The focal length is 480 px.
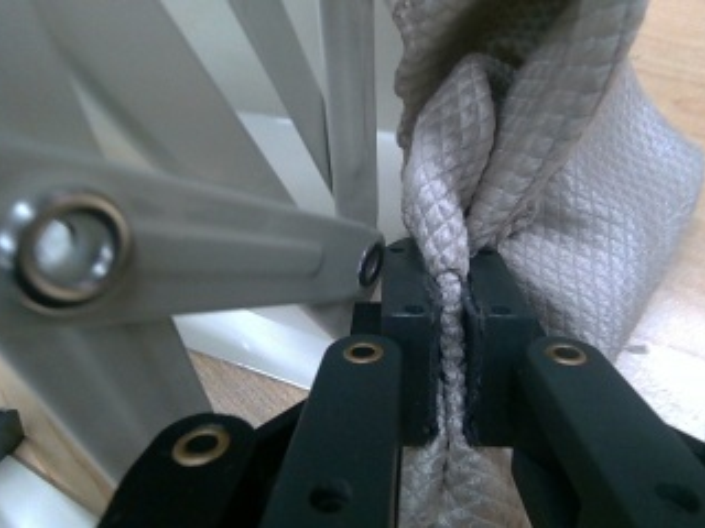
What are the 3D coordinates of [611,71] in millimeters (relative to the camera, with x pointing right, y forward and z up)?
(38, 66, 28)

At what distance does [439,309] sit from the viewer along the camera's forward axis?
8.7cm

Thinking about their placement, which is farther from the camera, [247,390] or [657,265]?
[247,390]

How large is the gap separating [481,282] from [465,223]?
0.02 meters

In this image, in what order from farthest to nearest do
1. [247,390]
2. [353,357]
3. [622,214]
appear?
[247,390], [622,214], [353,357]

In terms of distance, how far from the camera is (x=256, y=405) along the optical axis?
0.424ft

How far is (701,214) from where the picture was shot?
115 millimetres

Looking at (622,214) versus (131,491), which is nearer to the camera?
(131,491)

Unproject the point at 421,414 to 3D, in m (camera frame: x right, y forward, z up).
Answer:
(0.012, 0.080, -0.025)

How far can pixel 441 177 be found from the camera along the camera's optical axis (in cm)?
8.9

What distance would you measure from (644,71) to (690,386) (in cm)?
9.9

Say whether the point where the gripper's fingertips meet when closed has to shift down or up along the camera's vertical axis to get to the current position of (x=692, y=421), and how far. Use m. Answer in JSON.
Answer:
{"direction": "down", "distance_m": 0.026}

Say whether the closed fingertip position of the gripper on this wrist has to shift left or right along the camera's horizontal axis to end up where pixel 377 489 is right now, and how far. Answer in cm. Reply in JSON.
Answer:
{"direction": "left", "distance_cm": 1.7}

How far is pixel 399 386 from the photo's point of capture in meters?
0.07

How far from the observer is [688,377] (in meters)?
0.10

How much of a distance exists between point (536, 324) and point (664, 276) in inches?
2.23

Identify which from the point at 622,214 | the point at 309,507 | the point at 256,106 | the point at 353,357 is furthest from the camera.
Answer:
the point at 256,106

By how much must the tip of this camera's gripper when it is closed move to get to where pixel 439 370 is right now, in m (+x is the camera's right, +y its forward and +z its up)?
(-0.004, -0.025, -0.011)

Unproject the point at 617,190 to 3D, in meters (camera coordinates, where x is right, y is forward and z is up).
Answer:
(0.057, 0.097, 0.016)

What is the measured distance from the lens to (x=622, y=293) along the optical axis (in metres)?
0.09

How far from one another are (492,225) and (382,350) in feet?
0.12

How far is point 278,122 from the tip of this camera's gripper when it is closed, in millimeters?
96

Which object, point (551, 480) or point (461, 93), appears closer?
point (551, 480)

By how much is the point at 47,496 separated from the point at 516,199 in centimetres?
14.2

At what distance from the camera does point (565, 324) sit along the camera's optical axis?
3.77 inches

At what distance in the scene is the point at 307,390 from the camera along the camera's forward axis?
0.13 meters

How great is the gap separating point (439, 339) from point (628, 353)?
47mm
